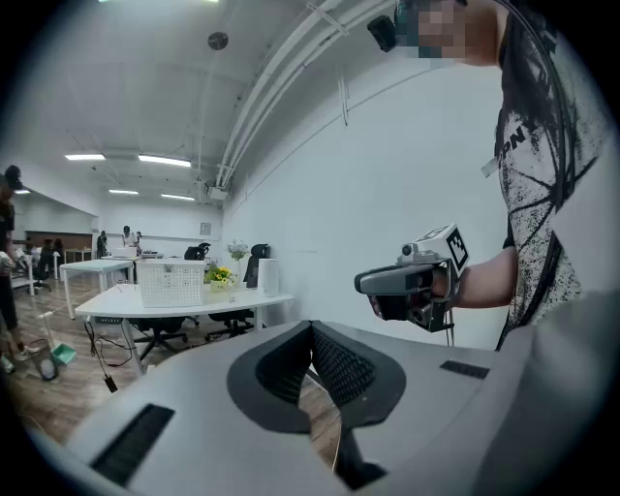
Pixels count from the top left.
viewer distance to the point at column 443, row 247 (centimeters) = 16
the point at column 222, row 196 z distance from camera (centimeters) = 429
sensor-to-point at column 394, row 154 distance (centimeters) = 63
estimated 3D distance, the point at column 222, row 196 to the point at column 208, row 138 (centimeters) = 208
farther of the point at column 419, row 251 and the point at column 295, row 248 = point at column 295, row 248
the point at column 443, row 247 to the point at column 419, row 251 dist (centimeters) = 5
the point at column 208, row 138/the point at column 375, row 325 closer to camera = point at column 375, row 325
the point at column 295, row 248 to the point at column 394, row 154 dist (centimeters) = 103
